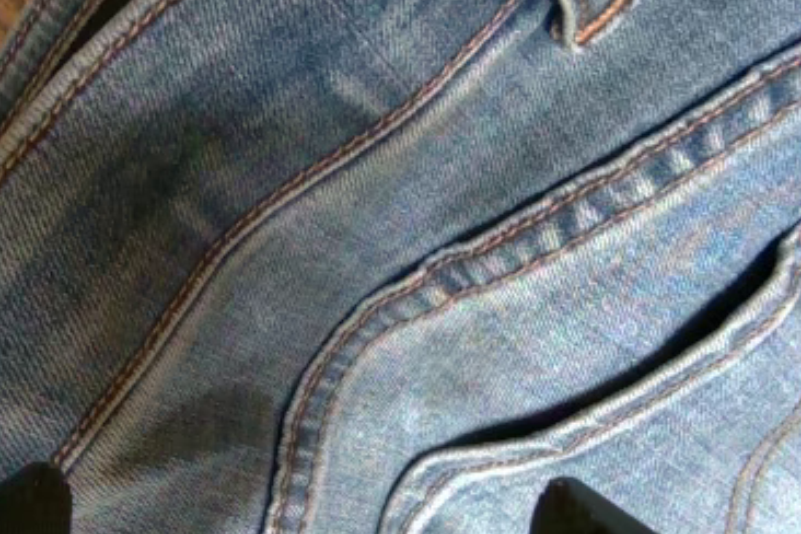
Measured against the claw, the back pocket located at (769, 447) lies right.
The depth of the back pocket located at (769, 447) is 15.2 centimetres.
